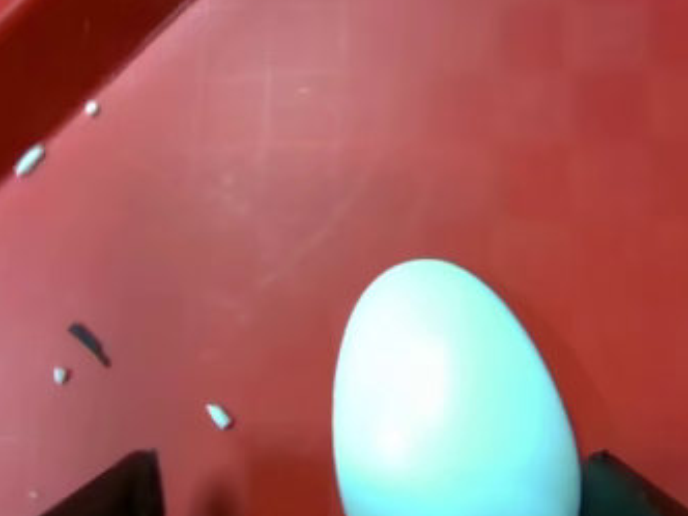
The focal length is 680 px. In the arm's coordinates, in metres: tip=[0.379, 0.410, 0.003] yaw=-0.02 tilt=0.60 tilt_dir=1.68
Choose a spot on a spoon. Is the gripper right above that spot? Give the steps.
Spoon: pixel (456, 427)
Going straight down, the gripper lands at: (370, 484)
Gap right in the picture ~ 0.012 m
Gap up in the picture ~ 0.008 m
Picture right, in the arm's axes = (cos(yaw), sin(yaw)) = (cos(-0.02), sin(-0.02)) = (1.000, -0.020)
Picture up, in the arm's axes = (-sin(yaw), cos(yaw)) = (0.020, 1.000)
Move = gap right * picture right + gap up * picture up = 0.012 * (1.000, -0.020) + 0.008 * (0.020, 1.000) = (0.012, 0.008) m
New position = tip + move = (0.379, 0.410) + (0.012, 0.008) = (0.391, 0.418) m
Distance to move = sqrt(0.012**2 + 0.008**2) = 0.014 m
Lined up (within 0.02 m)? 0.014 < 0.02, so yes
